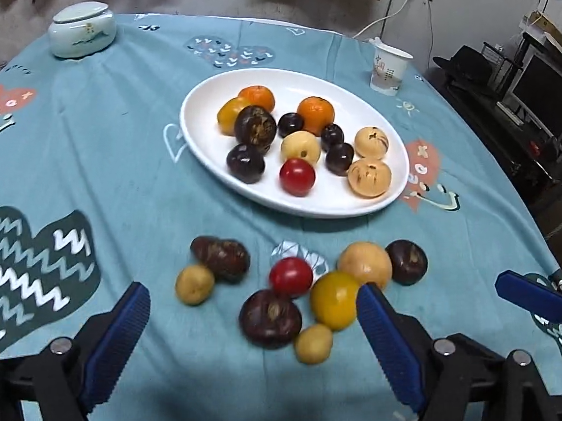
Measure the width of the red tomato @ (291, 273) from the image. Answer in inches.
1.2 in

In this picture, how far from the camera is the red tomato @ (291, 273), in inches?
8.1 in

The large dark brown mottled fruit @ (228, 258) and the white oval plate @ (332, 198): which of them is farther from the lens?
the white oval plate

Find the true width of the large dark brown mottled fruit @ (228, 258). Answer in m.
0.026 m

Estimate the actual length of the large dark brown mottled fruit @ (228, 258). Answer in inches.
1.5 in

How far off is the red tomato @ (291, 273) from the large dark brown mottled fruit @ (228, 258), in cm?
4.6 cm

